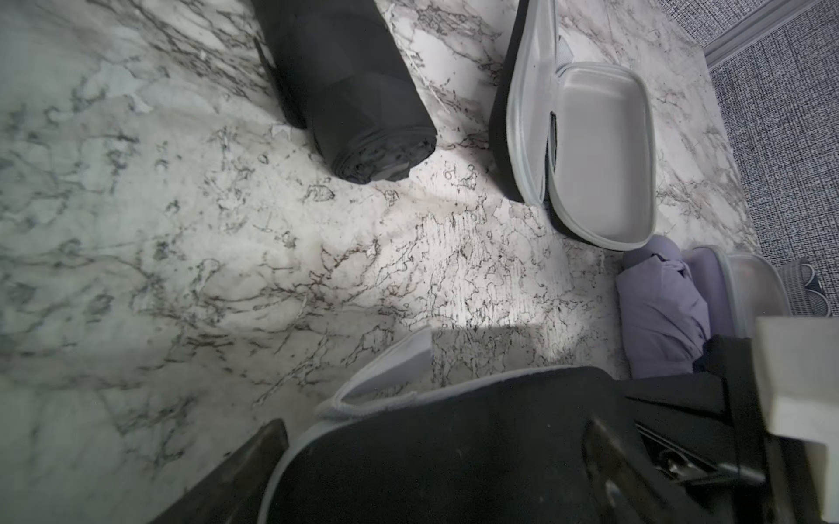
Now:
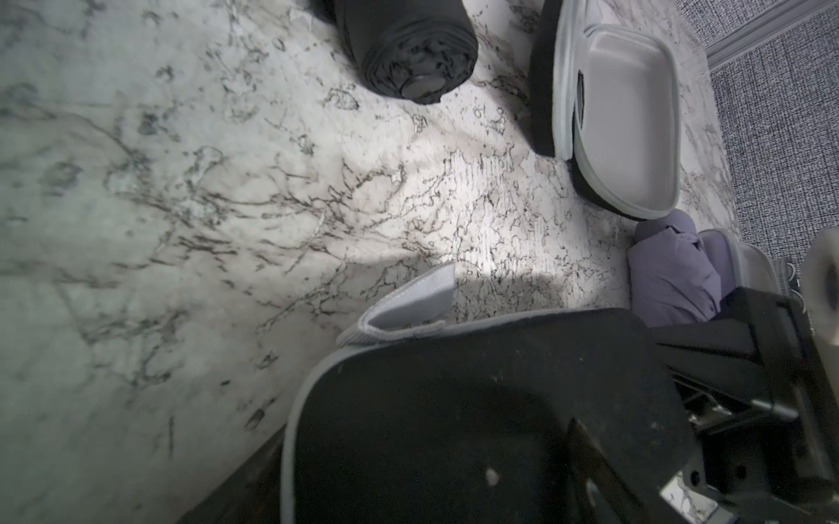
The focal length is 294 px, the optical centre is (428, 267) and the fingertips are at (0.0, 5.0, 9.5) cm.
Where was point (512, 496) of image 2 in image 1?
out of view
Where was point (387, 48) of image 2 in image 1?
[351, 154]
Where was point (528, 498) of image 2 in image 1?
out of view
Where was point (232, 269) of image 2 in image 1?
[230, 358]
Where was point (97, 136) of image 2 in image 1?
[124, 268]
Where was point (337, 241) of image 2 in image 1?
[318, 318]
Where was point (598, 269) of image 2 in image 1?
[582, 300]
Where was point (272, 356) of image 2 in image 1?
[265, 427]
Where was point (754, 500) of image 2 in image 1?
out of view
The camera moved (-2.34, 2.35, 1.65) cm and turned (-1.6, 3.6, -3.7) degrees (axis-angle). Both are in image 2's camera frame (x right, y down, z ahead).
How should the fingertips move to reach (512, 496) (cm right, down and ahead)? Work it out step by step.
In image 1: out of view, so can't triangulate
Depth by eye ≈ 7.5 cm
Right of the camera ≈ 2.2 cm
Down from the camera ≈ 5.5 cm
From the fingertips = (right, down, depth) - fingertips = (2.2, 5.5, 7.5) - (0.0, 5.0, 9.5) = (2.2, 0.5, -2.0) cm
Would the fingertips close on that exact spot? maybe
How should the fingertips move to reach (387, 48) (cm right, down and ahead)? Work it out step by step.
In image 1: (351, 154)
Lens distortion: small
Corrected for the turn = (351, 154) rotated by (1.6, -3.6, 3.7) degrees = (338, 137)
Parallax in y = 137 - 48 = 89 px
Pixels from centre = 137 - 267 = -130 px
Depth = (focal length × move down - pixels from centre × move ahead) / parallax = (294 × 2.35 - (-130) × 1.65) / 89 = (690.9 - (-214.5)) / 89 = 905.4 / 89 = 10.2 cm
Right of the camera ≈ -1.4 cm
Down from the camera ≈ -7.2 cm
From the fingertips = (right, down, depth) - fingertips = (-1.4, -7.2, 10.2) - (0.0, 5.0, 9.5) = (-1.4, -12.2, 0.7) cm
Would the fingertips close on that exact spot? no
